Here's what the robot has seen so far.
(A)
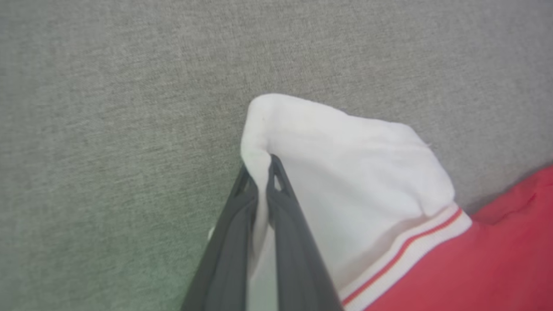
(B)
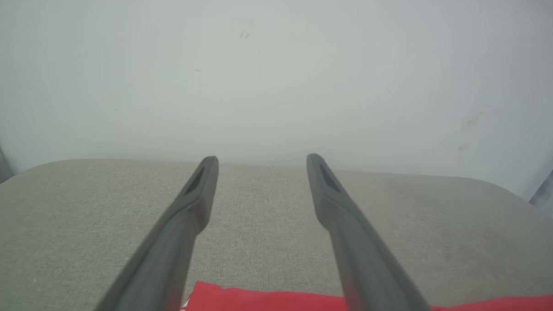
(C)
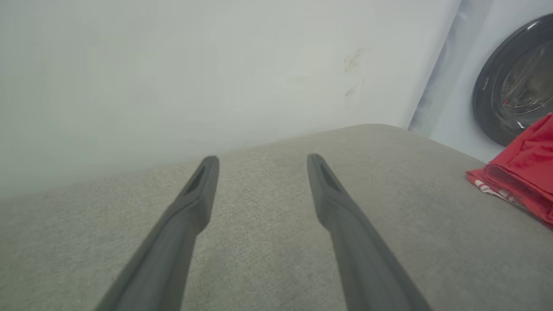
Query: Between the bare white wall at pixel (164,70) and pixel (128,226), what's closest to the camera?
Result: pixel (128,226)
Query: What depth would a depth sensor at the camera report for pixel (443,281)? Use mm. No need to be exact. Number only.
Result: 175
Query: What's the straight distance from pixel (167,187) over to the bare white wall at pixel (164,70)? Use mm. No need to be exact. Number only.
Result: 237
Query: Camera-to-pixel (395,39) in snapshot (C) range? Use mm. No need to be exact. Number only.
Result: 693
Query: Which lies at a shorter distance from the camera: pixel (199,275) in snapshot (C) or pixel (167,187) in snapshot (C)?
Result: pixel (199,275) in snapshot (C)
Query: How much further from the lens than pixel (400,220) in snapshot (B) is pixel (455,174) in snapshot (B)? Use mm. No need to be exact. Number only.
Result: 432
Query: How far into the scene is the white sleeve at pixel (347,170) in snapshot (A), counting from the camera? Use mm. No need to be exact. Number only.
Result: 113
